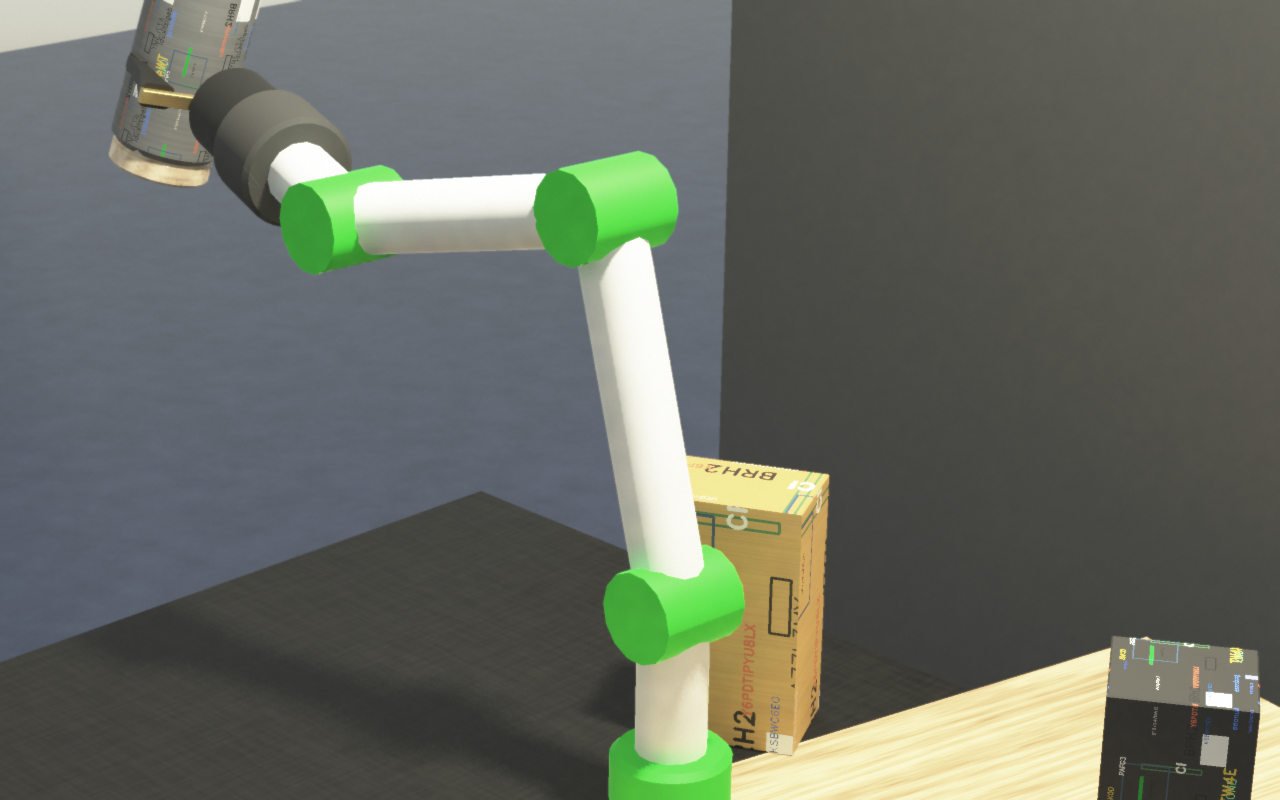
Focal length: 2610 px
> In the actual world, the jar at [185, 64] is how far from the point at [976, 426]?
roughly 0.65 meters
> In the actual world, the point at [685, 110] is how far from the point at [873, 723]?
roughly 4.10 meters
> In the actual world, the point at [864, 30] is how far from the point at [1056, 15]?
roughly 0.17 meters
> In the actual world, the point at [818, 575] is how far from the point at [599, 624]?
roughly 0.21 meters
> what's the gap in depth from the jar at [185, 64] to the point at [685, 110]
roughly 3.94 meters
